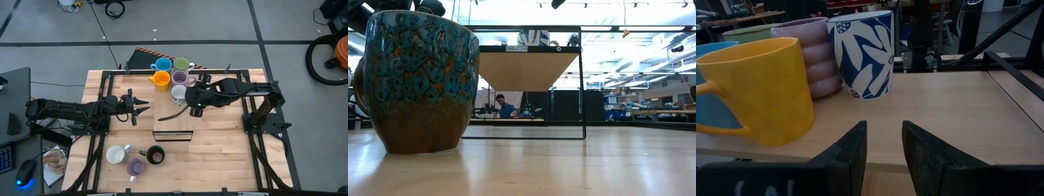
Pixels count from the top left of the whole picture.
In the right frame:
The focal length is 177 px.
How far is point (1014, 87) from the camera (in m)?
0.231
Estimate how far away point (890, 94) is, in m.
0.245
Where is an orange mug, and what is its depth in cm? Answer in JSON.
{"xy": [761, 89], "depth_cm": 15.4}
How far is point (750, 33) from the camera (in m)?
0.235
